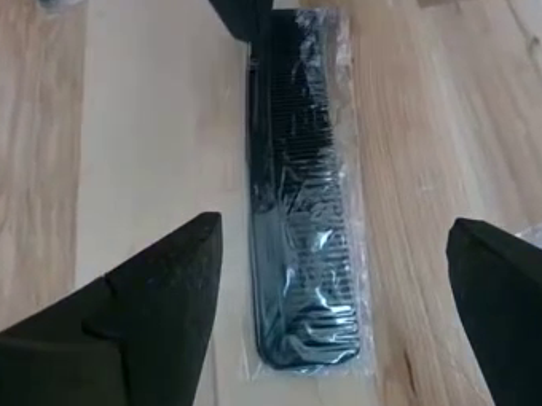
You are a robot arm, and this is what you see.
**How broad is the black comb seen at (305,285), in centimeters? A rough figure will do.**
About 3 centimeters

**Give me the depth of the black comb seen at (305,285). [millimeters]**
About 154 millimeters

